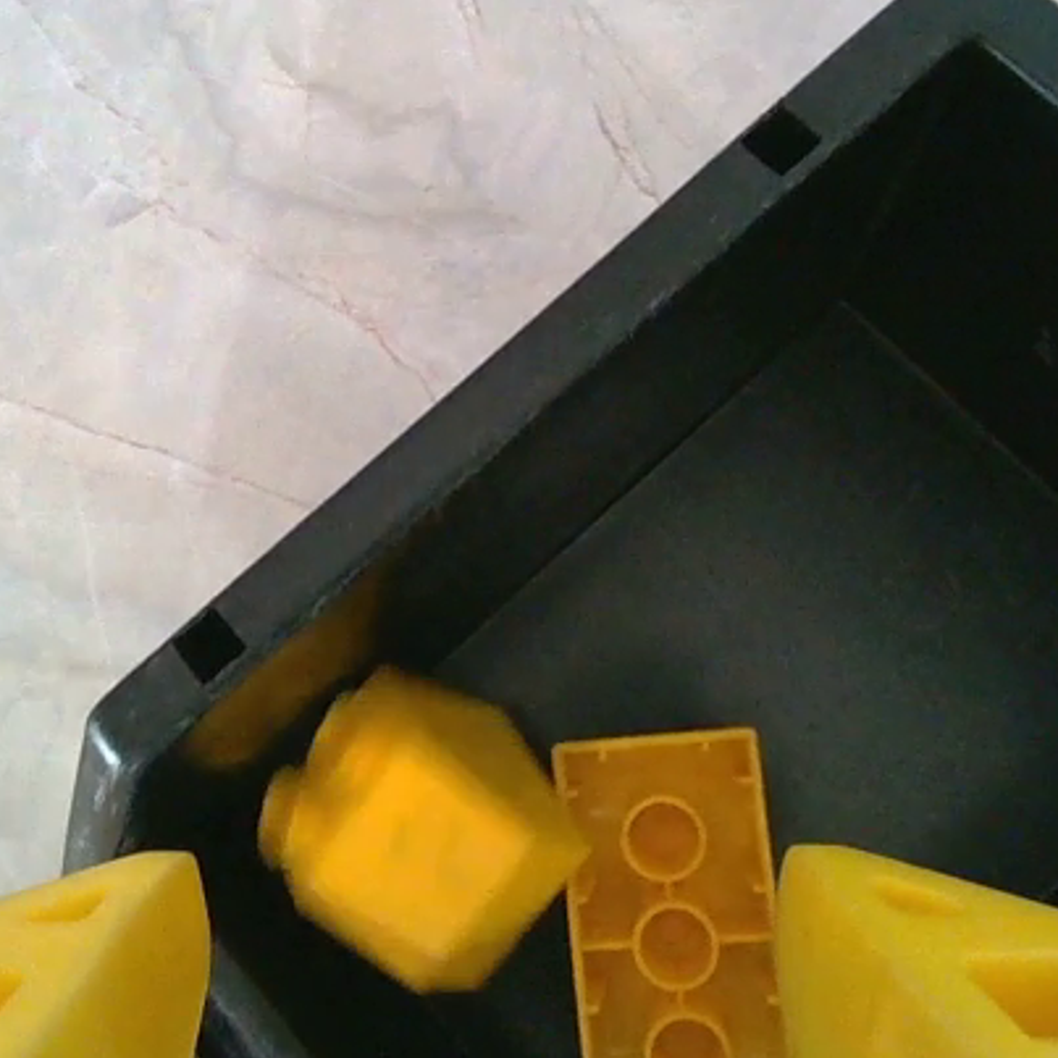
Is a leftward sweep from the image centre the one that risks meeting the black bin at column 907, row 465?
no
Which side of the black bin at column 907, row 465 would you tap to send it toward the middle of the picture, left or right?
right
